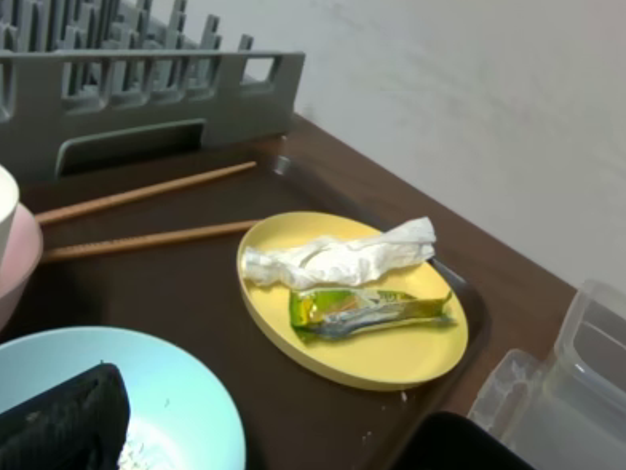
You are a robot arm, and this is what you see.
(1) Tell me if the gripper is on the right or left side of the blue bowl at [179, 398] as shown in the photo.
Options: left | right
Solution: right
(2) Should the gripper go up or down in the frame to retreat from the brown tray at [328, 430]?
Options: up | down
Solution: up
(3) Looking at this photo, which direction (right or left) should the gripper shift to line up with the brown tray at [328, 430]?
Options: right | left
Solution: left
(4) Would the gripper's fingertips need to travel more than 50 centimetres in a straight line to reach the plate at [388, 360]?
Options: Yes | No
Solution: No
